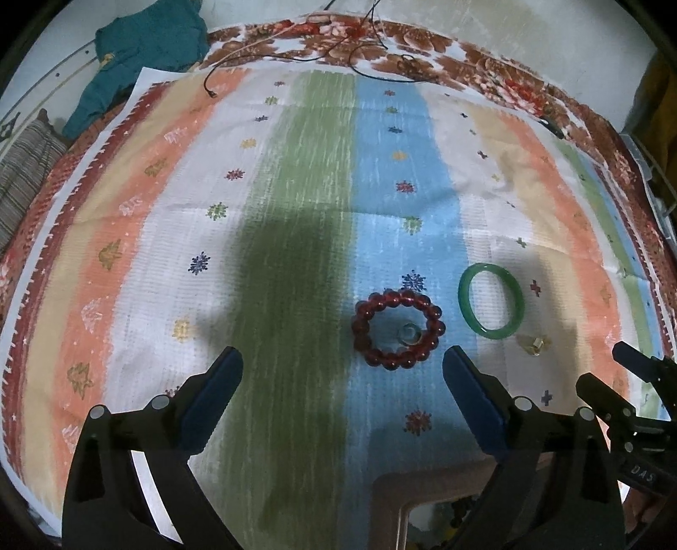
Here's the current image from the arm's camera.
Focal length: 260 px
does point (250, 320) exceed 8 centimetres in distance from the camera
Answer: yes
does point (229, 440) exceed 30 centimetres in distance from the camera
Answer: no
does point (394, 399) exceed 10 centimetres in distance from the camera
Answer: yes
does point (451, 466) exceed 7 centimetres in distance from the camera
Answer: yes
